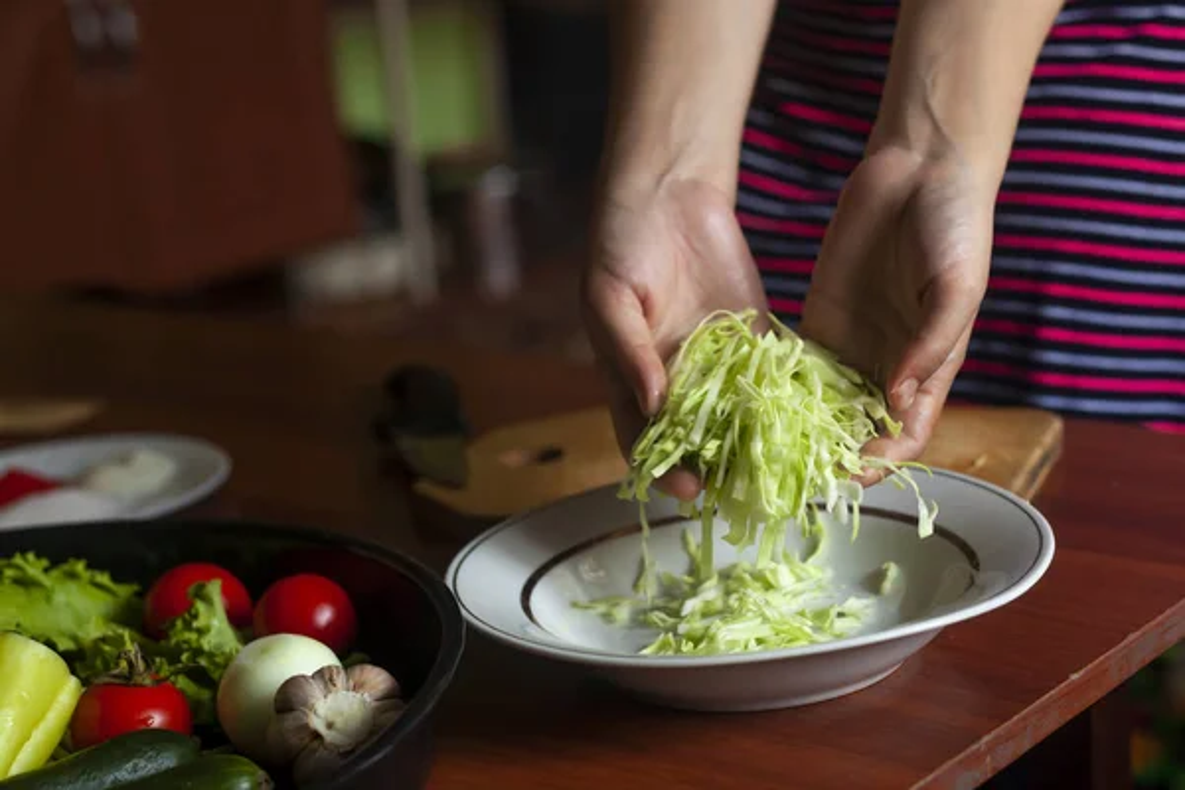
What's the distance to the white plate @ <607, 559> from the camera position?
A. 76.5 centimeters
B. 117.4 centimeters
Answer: B
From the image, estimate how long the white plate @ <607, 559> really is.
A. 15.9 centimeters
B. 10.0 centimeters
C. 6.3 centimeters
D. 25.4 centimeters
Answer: D
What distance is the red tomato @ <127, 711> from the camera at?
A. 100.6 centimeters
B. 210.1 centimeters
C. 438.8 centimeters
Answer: A
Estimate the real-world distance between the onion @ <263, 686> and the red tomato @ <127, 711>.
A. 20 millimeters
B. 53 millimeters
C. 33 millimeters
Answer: B
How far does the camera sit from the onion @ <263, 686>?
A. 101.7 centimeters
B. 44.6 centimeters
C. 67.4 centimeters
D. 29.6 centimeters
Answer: A
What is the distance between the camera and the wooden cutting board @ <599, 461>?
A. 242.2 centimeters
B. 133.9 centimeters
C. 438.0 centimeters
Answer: B
